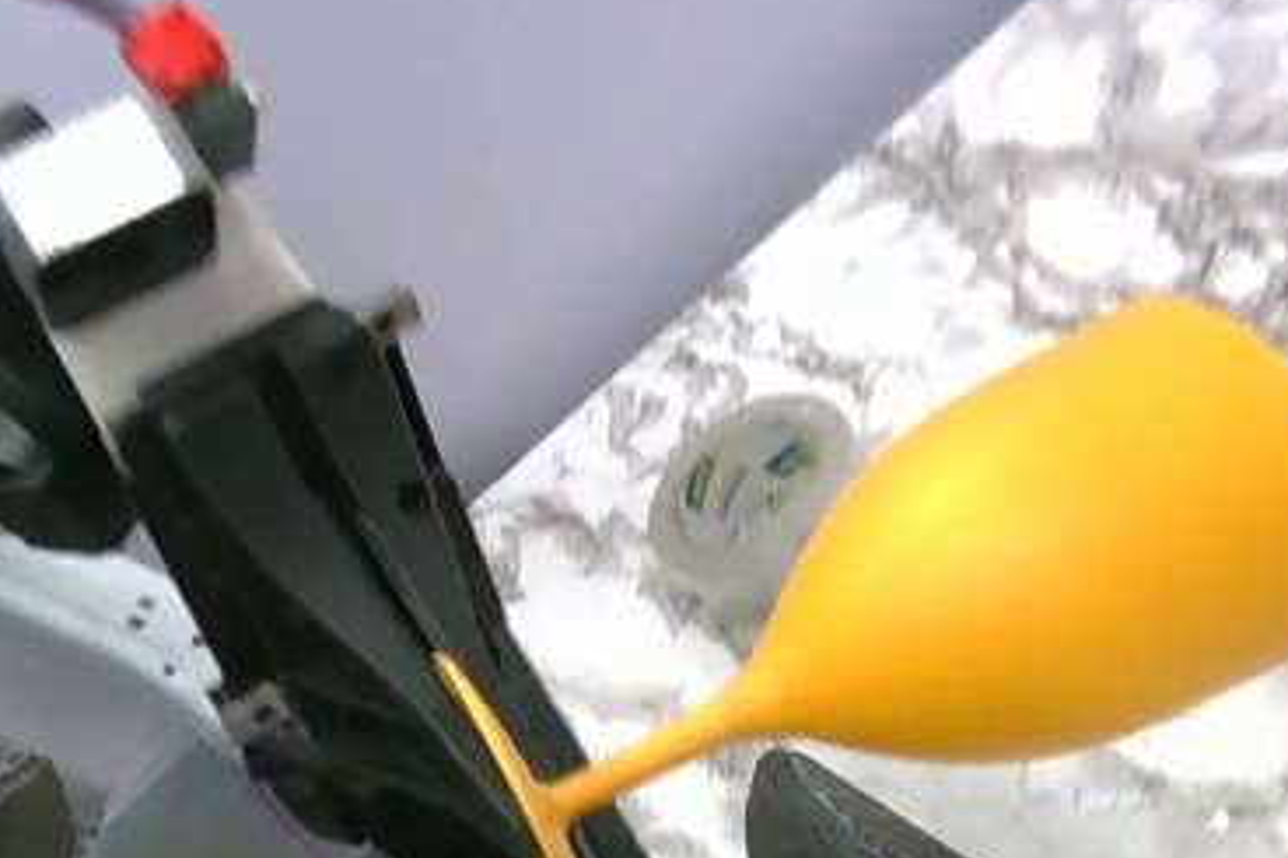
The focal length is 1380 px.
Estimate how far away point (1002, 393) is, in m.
0.272
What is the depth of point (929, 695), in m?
0.260
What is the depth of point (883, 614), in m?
0.260
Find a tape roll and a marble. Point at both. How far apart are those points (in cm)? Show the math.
Tape roll: at (743, 488), depth ≈ 69.6 cm
Marble: at (1265, 103), depth ≈ 64.3 cm
Gap across the image ≈ 29.8 cm
Depth gap = 69.6 - 64.3 = 5.3 cm
Straight-line distance = √(gap across the image² + depth gap²) = √(29.8² + 5.3²) = 30.3 cm
